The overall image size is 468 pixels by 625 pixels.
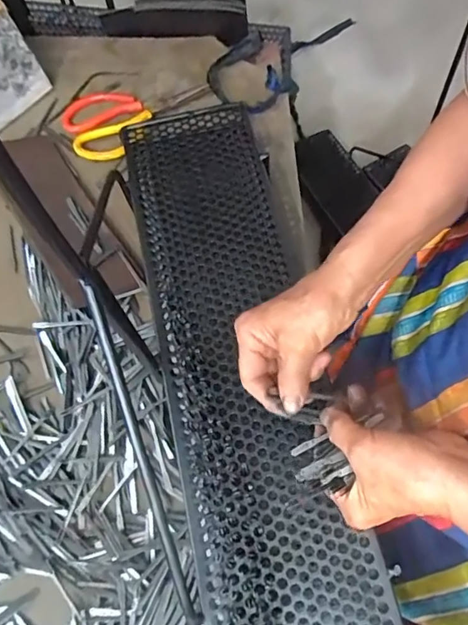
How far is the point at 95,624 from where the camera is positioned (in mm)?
412

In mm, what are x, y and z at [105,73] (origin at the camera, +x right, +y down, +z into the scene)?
(-171, -323, 703)

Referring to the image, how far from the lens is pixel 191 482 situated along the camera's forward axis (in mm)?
396

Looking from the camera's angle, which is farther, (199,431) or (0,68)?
(0,68)

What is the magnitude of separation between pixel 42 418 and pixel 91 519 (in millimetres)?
115

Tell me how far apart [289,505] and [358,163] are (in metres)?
1.002

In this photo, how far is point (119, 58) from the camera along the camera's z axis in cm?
71.7

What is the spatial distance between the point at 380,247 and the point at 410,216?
34mm

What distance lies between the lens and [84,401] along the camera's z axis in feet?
1.643

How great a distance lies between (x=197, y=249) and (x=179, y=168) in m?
0.104

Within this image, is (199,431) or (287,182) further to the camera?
(287,182)

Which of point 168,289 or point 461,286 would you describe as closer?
point 461,286

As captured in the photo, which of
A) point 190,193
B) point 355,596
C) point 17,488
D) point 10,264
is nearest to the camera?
point 355,596

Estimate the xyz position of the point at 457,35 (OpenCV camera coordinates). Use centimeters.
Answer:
(63.7, -78.4, 136.0)

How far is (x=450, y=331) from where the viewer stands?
0.347 metres

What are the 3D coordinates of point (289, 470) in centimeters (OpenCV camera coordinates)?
(4.6, 13.1, 38.7)

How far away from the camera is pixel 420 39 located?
1394 mm

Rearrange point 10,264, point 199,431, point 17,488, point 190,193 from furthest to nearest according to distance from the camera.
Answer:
point 10,264
point 190,193
point 17,488
point 199,431

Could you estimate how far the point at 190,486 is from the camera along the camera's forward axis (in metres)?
0.395

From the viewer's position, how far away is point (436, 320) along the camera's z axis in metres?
0.368

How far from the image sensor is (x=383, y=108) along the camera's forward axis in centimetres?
133.6

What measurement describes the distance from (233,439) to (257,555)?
9.3cm

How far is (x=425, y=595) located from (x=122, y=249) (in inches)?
18.86
